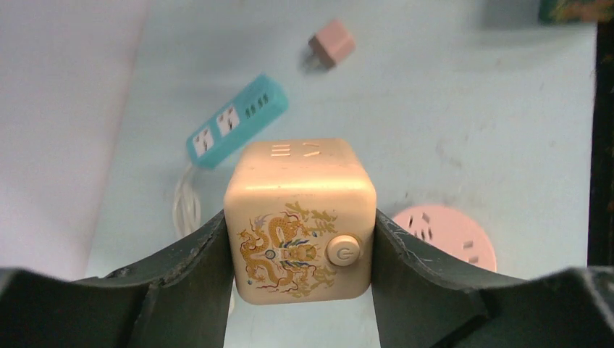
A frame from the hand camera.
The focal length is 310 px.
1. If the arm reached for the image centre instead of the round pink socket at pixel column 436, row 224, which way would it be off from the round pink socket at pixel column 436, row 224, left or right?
Left.
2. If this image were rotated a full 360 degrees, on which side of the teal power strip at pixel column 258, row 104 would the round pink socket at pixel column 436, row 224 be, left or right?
Right.
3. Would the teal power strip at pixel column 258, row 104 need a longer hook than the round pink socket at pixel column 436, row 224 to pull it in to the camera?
Yes.
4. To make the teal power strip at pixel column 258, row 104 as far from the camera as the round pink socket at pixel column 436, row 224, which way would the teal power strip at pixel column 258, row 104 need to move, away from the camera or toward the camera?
Toward the camera.
